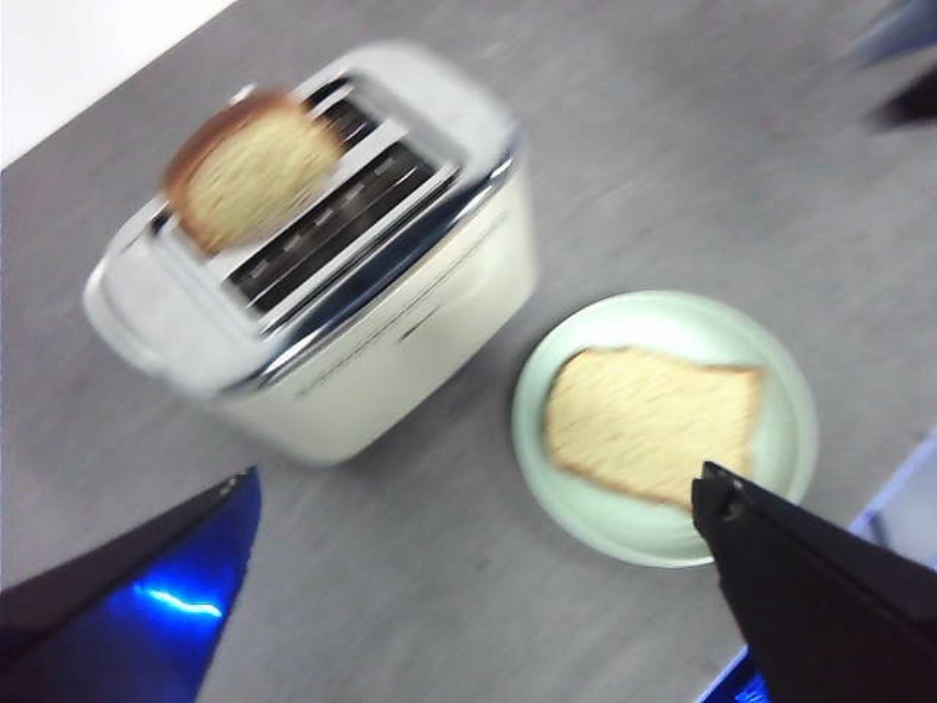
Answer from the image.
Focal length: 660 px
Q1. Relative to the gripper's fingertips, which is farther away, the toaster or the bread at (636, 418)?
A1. bread

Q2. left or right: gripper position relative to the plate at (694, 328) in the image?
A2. left

